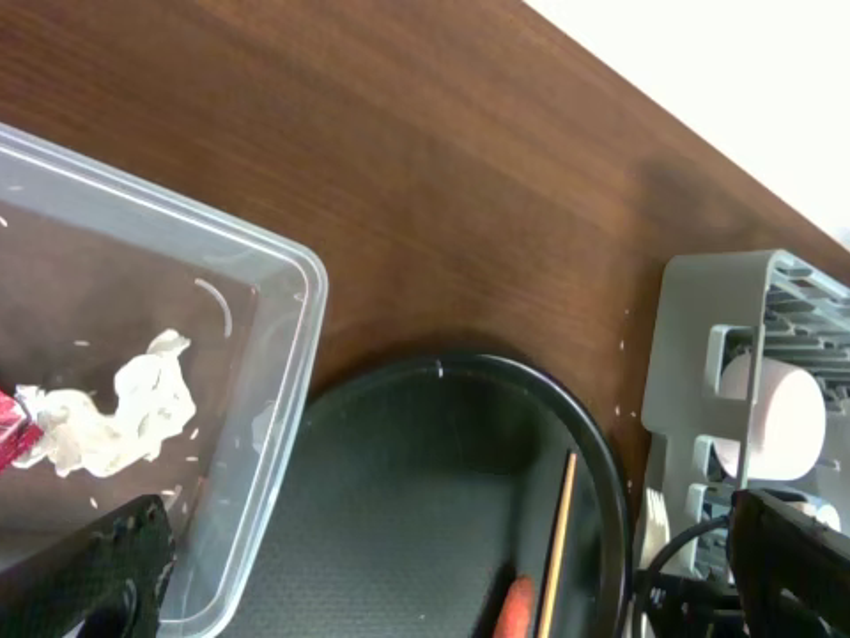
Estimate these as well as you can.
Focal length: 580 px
Right now, the chopstick is 16.2 inches from the gripper tips.
The gripper's remaining advance to be level with the white tissue @ (92,442) is 6.4 inches.
The white tissue @ (92,442) lies to the gripper's left.
